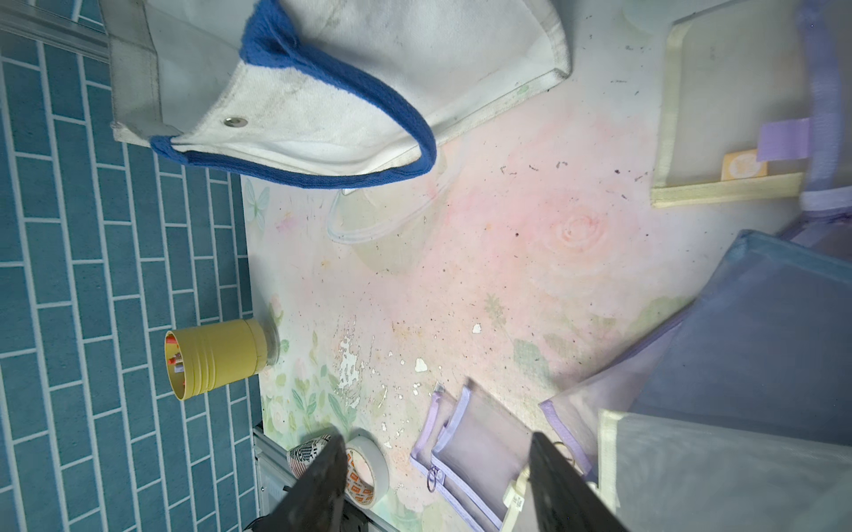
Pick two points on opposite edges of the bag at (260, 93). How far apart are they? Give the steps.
True size ≈ 35.5 cm
Edge pixels: (112, 93), (535, 93)
Apparent size = 535 - 112 = 423 px
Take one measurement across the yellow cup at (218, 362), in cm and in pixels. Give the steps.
True size ≈ 10.5 cm
Edge pixels: (209, 324), (224, 384)
Apparent size = √((224 - 209)² + (384 - 324)²) = 62 px
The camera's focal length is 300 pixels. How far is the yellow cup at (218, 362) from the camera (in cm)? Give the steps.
Depth = focal length · true size / apparent size = 300 · 10.5 / 62 = 50.8 cm
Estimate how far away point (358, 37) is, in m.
0.148
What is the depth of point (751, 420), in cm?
18.8
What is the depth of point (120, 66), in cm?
24.1
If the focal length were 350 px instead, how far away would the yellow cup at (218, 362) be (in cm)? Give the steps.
Depth = focal length · true size / apparent size = 350 · 10.5 / 62 = 59.3 cm
